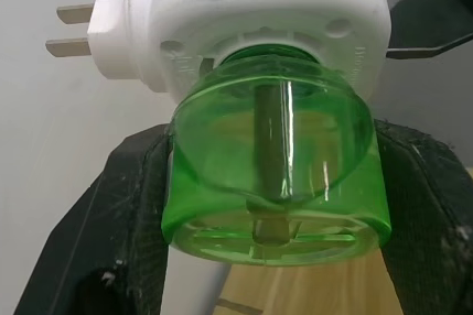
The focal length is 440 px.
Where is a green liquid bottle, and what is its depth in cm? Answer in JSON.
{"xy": [259, 212], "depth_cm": 6.6}
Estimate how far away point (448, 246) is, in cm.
6.1
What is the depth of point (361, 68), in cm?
9.5
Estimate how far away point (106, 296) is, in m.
0.058
